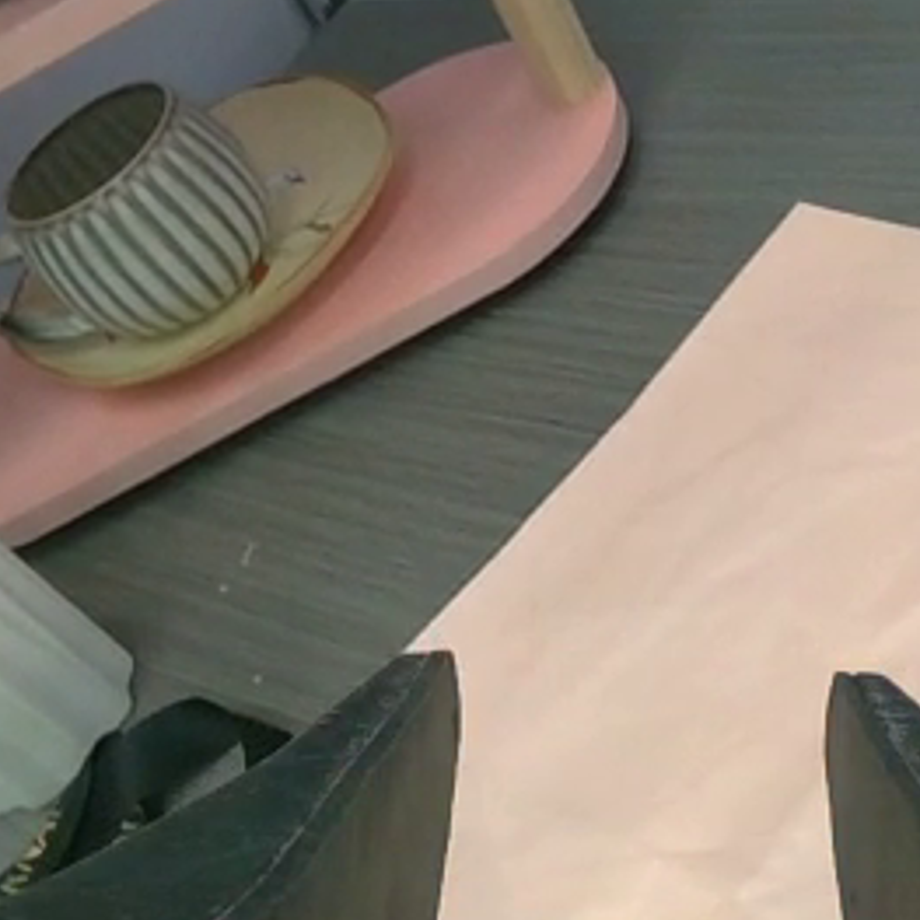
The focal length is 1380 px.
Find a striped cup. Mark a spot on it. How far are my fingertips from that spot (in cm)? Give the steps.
Where the fingertips would meet: at (633, 709), depth ≈ 14.9 cm
Striped cup: at (138, 204), depth ≈ 53.5 cm
Forward = object depth - fingertip depth = 53.5 - 14.9 = 38.6 cm
Right of the fingertips ≈ -20.1 cm
Down from the fingertips ≈ -15.1 cm
Straight-line distance = √(forward² + right² + down²) = √(38.6² + (-20.1)² + (-15.1)²) = 46.1 cm
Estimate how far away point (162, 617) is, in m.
0.545
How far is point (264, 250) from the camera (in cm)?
59.0
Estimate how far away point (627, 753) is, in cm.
42.4
